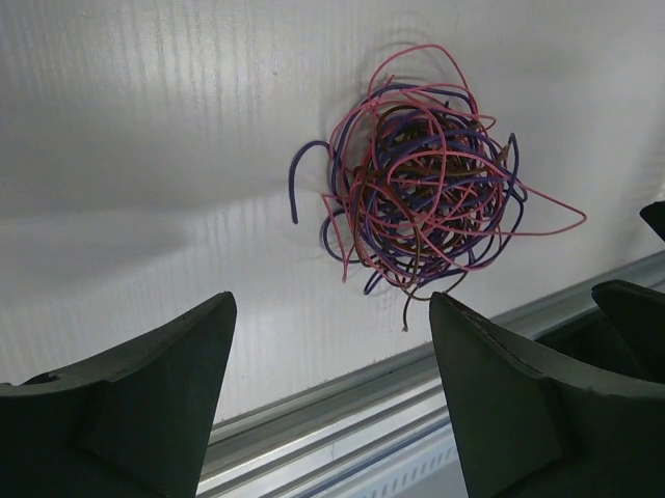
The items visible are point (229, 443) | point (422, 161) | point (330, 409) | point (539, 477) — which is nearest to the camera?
point (539, 477)

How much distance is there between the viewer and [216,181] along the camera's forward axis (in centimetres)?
16.8

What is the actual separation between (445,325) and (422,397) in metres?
0.213

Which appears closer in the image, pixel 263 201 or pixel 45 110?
pixel 45 110

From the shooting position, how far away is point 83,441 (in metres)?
0.064

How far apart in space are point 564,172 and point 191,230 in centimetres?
26.2

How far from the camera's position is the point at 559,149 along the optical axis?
272 mm

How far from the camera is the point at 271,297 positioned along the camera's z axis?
20.7 centimetres

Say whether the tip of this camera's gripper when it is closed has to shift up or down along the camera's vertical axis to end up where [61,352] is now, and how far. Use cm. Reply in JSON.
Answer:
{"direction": "down", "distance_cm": 2.1}

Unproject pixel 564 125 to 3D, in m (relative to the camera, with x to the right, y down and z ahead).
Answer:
(0.163, -0.089, 0.264)

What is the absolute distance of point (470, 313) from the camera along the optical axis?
116 mm

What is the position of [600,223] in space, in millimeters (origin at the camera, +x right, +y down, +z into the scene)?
(244, -30, 346)

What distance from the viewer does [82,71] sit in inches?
5.23

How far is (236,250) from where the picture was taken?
0.186m

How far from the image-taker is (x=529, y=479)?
7.4cm

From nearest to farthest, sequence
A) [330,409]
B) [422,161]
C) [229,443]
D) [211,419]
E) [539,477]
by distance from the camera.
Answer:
1. [539,477]
2. [211,419]
3. [422,161]
4. [229,443]
5. [330,409]

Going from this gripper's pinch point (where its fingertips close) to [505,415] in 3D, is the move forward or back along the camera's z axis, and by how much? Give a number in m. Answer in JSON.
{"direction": "back", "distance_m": 0.065}

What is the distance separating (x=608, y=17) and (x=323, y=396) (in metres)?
0.298

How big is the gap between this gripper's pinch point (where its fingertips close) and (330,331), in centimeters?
9.3

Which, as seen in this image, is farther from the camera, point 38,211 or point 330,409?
point 330,409

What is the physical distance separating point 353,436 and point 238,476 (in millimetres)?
86

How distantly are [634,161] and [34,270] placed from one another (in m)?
0.418

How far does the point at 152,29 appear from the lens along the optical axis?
13.7 centimetres

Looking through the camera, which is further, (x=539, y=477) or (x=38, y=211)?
(x=38, y=211)

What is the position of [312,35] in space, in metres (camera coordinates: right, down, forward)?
(-0.003, -0.090, 0.163)

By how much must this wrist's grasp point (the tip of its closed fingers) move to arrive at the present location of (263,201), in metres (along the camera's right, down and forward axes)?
(-0.024, -0.042, 0.033)
